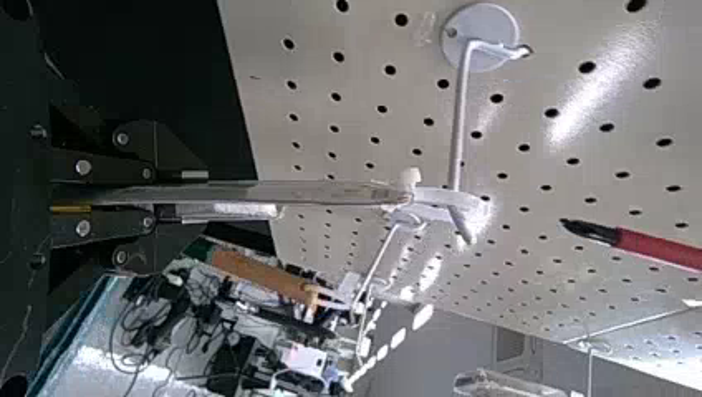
From the camera's point of view, which is nearer: the white hook near (x=457, y=124) or the point at (x=646, y=169)?
Answer: The white hook near (x=457, y=124) sits closer.
Need to know the nearer one: the point at (x=505, y=186) or the point at (x=386, y=17).
Answer: Going with the point at (x=386, y=17).
Depth of the point at (x=288, y=166) from the viewer?
Answer: 29.7 centimeters, roughly.
I'd like the distance from the camera to the point at (x=606, y=204).
Answer: Close to 22.9 centimeters.
Based on this photo, what's the distance between the white hook near (x=457, y=124) and the point at (x=606, y=204)?
Answer: The distance is about 15.7 centimeters.
What depth does the camera see the point at (x=330, y=63) at?
Answer: Somewhere near 20.0 centimeters.
For this image, is the point at (x=533, y=146) less than 10 centimeters away from the camera? Write 1 for yes and 0 for no.
Answer: 0
